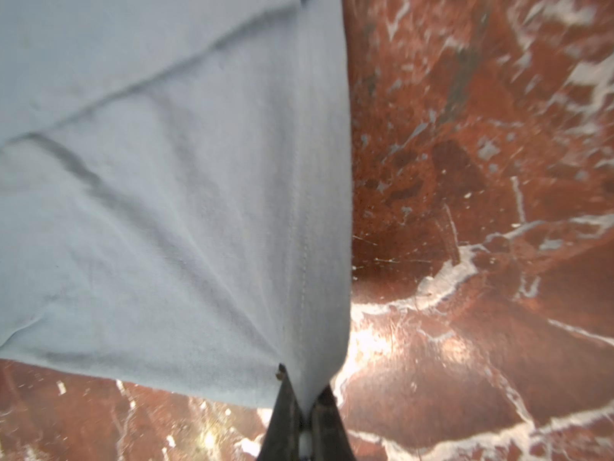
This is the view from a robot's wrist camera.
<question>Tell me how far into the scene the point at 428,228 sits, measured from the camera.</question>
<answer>12.9 centimeters</answer>
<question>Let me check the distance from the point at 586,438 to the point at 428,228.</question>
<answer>11.4 centimeters</answer>
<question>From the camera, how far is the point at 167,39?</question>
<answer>13.0 centimeters</answer>
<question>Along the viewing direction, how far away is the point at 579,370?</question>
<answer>11.9 centimeters</answer>
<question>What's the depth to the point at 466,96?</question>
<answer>11.8 centimeters</answer>
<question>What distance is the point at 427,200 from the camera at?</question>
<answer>12.7 centimeters</answer>
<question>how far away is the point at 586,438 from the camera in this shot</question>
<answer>12.1 centimeters</answer>
